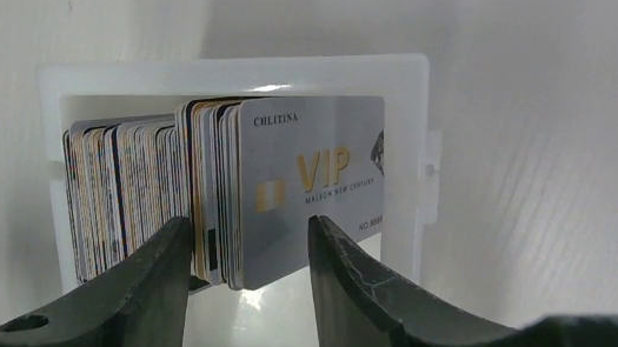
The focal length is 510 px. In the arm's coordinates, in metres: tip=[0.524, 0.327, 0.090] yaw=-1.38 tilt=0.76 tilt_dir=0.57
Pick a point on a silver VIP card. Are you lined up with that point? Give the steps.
Silver VIP card: at (311, 178)
Spot straight below the gripper: (248, 224)
Gap right in the picture: about 0.016 m
Gap up in the picture: about 0.013 m
Picture right, in the arm's axes = (cos(yaw), sin(yaw)) = (cos(-1.38), sin(-1.38)) = (0.190, -0.982)
Picture up, in the arm's axes = (-sin(yaw), cos(yaw)) = (0.982, 0.190)
Move = gap right * picture right + gap up * picture up = 0.016 * (0.190, -0.982) + 0.013 * (0.982, 0.190) = (0.016, -0.013) m
Goal = tip + move = (0.524, 0.327) + (0.016, -0.013) = (0.540, 0.314) m
Length of the move = sqrt(0.016^2 + (-0.013)^2) = 0.021 m
Lined up (within 0.02 m)? 0.021 >= 0.02, so no
